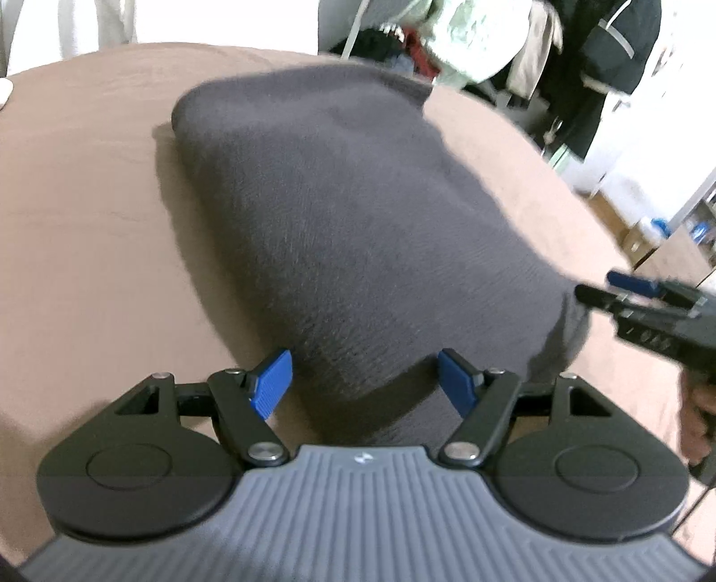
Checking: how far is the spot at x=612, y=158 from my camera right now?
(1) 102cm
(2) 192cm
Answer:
(2)
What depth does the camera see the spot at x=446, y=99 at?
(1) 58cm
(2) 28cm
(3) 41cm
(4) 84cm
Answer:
(1)
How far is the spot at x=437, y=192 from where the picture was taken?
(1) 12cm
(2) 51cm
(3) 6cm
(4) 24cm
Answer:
(4)
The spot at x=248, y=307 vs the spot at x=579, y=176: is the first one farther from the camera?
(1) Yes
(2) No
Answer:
(2)
